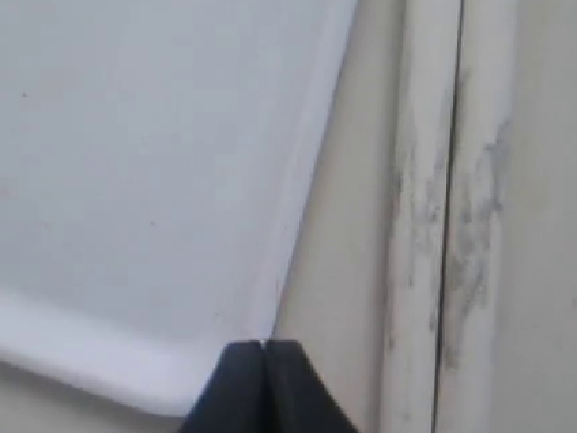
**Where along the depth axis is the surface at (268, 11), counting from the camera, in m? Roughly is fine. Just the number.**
0.19

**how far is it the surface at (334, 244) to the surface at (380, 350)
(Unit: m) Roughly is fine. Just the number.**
0.03

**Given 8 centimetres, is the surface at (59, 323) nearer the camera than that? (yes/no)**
No.

